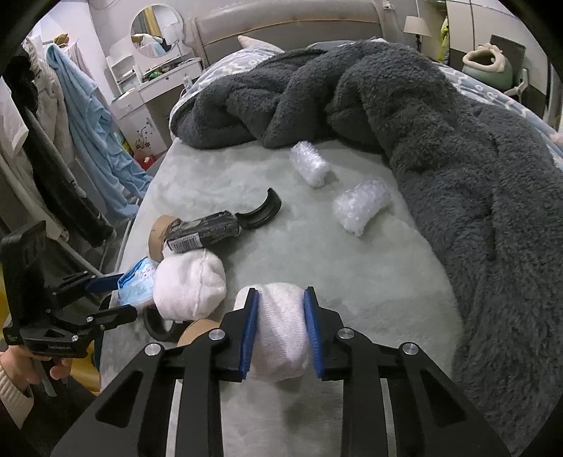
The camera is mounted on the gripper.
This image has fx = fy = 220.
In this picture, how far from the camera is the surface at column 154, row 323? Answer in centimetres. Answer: The surface at column 154, row 323 sits about 16.6 centimetres away.
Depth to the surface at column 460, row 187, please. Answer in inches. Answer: Somewhere near 5.4 inches.
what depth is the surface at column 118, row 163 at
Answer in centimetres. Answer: The camera is 94.6 centimetres from the surface at column 118, row 163.
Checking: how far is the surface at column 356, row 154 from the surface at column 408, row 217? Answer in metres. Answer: Just about 0.133 metres.
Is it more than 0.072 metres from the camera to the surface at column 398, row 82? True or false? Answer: true
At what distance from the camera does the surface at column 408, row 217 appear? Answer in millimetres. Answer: That's 199 millimetres.
